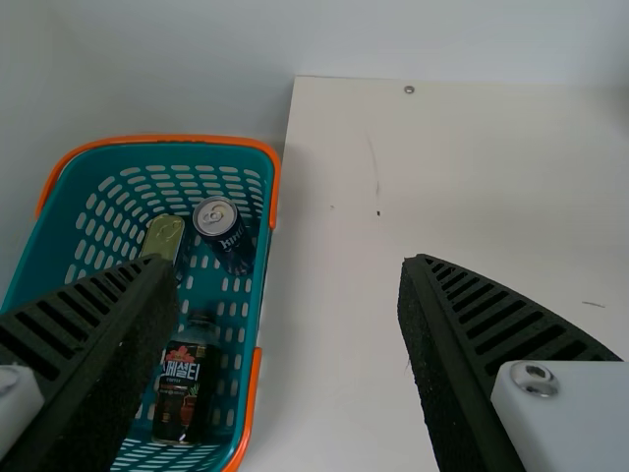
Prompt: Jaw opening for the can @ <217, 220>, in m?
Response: about 0.051 m

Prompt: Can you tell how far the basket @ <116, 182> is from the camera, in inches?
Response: about 20.7 in

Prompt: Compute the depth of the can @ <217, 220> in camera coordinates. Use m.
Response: about 0.466 m

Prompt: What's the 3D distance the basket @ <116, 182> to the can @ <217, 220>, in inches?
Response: about 6.9 in

